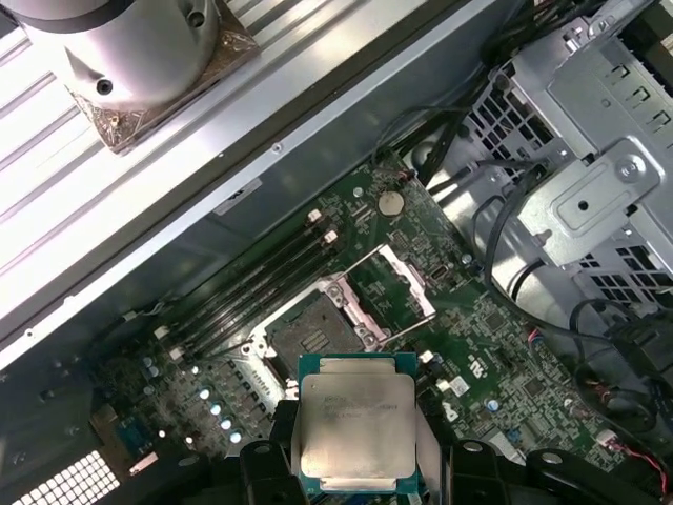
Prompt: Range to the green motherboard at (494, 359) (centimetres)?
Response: approximately 32.3 cm

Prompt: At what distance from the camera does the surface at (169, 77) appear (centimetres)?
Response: approximately 33.7 cm

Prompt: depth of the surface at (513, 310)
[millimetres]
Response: approximately 318 mm

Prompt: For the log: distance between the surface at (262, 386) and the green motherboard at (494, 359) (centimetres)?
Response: approximately 18.2 cm

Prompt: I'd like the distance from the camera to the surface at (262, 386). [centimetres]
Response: approximately 32.5 cm

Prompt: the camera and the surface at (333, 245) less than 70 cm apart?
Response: yes

